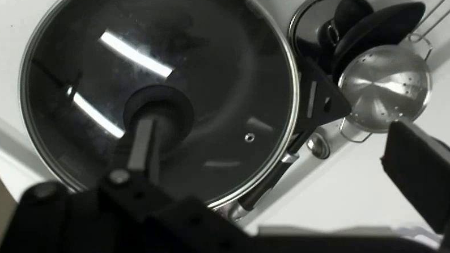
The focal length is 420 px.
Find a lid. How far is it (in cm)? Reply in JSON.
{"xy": [157, 34], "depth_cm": 43.7}
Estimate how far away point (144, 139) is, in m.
0.139
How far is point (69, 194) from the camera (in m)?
0.109
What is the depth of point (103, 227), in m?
0.112
